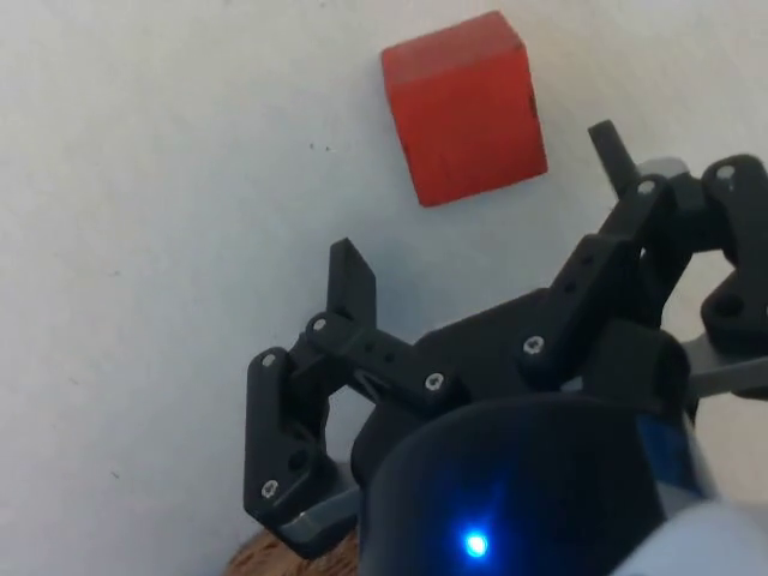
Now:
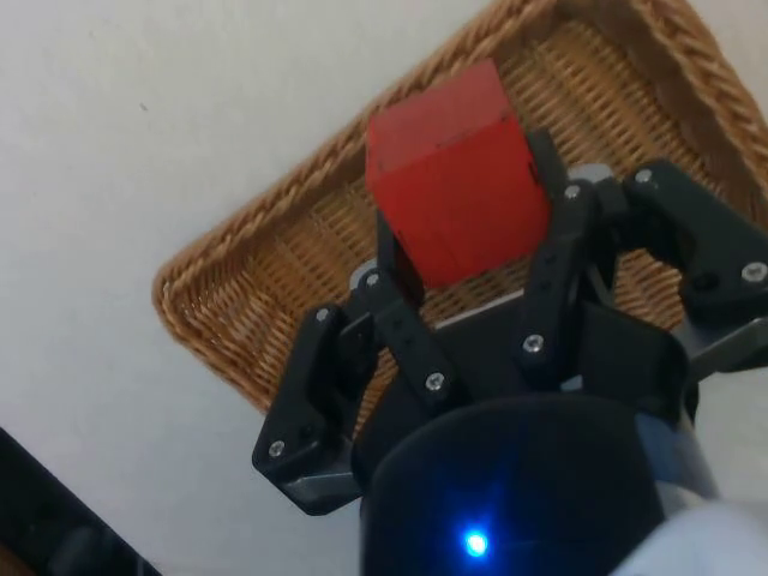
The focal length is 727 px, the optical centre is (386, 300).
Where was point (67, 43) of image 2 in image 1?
[30, 439]
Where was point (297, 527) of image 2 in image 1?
out of view
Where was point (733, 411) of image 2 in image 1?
out of view
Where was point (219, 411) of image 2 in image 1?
out of view
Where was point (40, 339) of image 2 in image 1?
out of view
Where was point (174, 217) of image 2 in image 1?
[153, 551]
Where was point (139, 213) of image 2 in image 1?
[116, 553]
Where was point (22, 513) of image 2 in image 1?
out of view
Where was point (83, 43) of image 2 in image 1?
[47, 437]
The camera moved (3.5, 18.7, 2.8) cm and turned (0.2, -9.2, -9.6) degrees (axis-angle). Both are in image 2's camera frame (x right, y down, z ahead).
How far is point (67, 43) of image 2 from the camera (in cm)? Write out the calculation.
Same point in image 1: (30, 439)
Lens distortion: small
Corrected for the turn = (30, 439) rotated by (-0.2, 9.2, 9.6) degrees = (148, 385)
Parallax in y = 385 − 43 = 342 px
Pixels from centre = 385 − 300 = 85 px
Depth = (focal length × move down − pixels from centre × move ahead) / parallax = (727 × 18.7 − 85 × 2.8) / 342 = (13594.9 − 238) / 342 = 13356.9 / 342 = 39.1 cm
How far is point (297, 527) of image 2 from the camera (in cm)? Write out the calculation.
Same point in image 1: out of view, so can't triangulate
Depth by eye ≈ 58.4 cm
